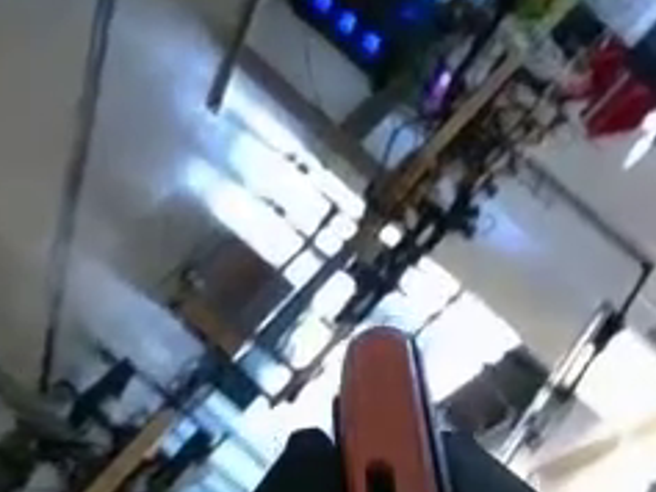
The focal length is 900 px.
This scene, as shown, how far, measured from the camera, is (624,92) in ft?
13.72

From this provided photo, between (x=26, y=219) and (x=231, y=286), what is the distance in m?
1.43

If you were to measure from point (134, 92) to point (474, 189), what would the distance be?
4.475 ft

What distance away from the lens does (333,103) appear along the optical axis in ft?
11.90

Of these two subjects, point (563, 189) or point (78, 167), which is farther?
point (563, 189)

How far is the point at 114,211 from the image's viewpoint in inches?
137.37

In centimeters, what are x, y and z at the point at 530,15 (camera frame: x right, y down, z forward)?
(53.6, -60.8, 245.8)

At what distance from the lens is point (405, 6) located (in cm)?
350.3

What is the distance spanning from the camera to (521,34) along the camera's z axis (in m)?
2.50

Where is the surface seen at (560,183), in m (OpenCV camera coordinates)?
(1.134, -0.296, 4.455)

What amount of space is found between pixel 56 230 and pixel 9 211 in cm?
45.1

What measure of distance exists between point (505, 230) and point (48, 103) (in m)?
2.55

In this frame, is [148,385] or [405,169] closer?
[405,169]

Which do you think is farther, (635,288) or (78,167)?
(635,288)

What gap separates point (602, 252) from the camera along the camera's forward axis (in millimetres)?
4430

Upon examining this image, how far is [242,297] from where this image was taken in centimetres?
411.3

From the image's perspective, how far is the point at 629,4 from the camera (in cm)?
224.3

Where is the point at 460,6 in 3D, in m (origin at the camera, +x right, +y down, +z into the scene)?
(0.512, -0.918, 3.578)

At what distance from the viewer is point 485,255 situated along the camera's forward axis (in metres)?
4.37

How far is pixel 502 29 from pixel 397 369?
99.48 inches

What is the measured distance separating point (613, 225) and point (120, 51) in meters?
2.81
